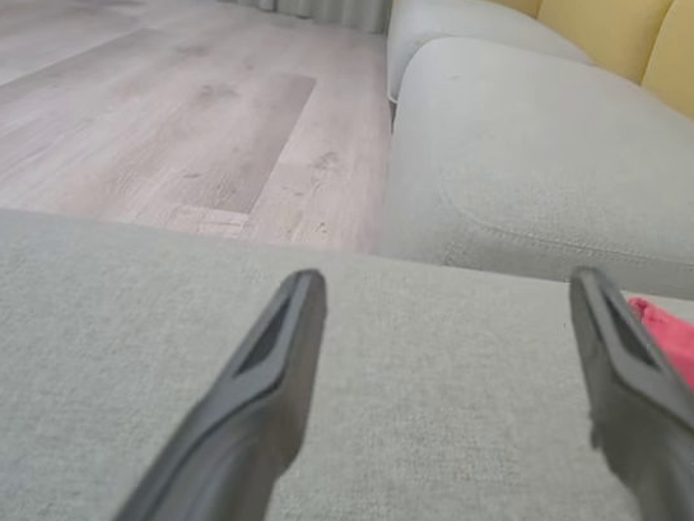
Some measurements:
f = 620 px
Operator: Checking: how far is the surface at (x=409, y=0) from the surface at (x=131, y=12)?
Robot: That's roughly 1.23 metres.
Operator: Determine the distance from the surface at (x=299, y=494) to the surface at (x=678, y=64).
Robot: It comes to 1.44 metres.
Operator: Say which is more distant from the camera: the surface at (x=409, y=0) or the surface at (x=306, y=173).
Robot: That's the surface at (x=409, y=0).
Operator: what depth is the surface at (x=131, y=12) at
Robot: Close to 2.77 metres.
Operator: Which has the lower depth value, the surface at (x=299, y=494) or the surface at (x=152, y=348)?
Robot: Going with the surface at (x=299, y=494).
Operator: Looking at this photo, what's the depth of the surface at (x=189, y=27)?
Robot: The surface at (x=189, y=27) sits about 2.70 metres away.
